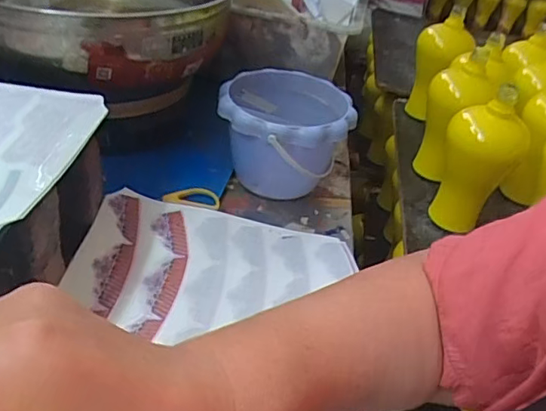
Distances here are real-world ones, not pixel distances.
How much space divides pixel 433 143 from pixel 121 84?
523mm

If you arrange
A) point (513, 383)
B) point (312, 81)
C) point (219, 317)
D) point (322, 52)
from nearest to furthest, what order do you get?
point (513, 383)
point (219, 317)
point (312, 81)
point (322, 52)

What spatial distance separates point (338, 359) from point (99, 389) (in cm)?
13.0

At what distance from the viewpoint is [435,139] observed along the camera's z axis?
0.86 meters

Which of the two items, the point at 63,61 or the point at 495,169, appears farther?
the point at 495,169

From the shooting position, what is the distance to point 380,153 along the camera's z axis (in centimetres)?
134.4

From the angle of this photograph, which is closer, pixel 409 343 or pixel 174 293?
pixel 409 343

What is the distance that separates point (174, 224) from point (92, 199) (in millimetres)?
97

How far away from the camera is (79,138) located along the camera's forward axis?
43.2 cm

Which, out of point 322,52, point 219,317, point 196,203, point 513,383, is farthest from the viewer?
point 322,52

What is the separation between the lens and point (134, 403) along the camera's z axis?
0.558 feet

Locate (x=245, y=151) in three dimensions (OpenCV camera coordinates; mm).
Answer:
(-31, -60, 589)

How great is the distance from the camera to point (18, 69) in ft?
1.74

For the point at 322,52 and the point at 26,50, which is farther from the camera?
the point at 322,52

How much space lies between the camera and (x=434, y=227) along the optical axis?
78.1 centimetres

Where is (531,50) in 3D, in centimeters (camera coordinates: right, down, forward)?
(47.9, -28.6, 97.7)

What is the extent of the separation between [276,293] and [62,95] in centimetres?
27.4

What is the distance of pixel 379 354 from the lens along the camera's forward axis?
0.28 meters

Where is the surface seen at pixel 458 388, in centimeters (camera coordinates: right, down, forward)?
(11.1, 10.9, 31.5)

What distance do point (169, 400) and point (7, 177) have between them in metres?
0.27

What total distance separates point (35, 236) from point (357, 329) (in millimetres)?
258

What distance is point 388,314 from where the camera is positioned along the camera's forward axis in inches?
11.68

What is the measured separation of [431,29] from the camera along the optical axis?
103.0 centimetres
